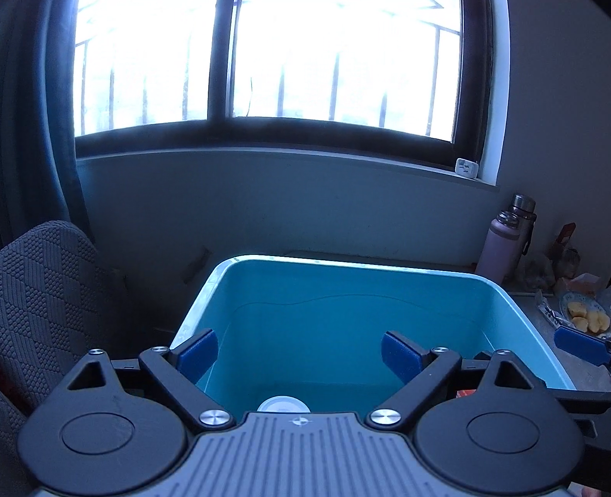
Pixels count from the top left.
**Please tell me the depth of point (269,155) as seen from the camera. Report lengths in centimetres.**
65.0 centimetres

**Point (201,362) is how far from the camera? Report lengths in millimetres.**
117 millimetres

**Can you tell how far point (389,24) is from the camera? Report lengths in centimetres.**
62.4 centimetres

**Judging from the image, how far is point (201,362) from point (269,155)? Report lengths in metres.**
0.597 metres

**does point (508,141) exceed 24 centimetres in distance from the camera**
yes

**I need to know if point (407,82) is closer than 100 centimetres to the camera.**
yes

